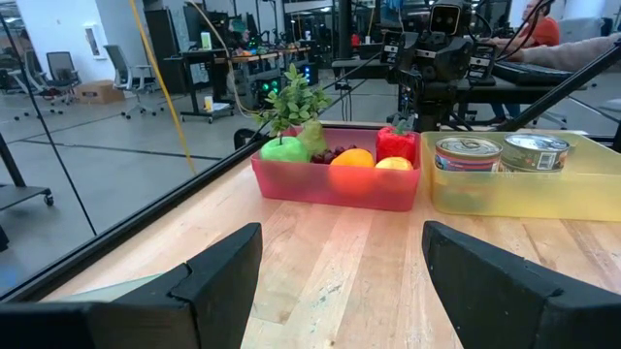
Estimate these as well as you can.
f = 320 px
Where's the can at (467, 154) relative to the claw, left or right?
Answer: right
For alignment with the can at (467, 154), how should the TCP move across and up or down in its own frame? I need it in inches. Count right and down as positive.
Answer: [7.2, 2.0]
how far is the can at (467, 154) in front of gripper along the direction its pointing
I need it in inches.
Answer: 11.3
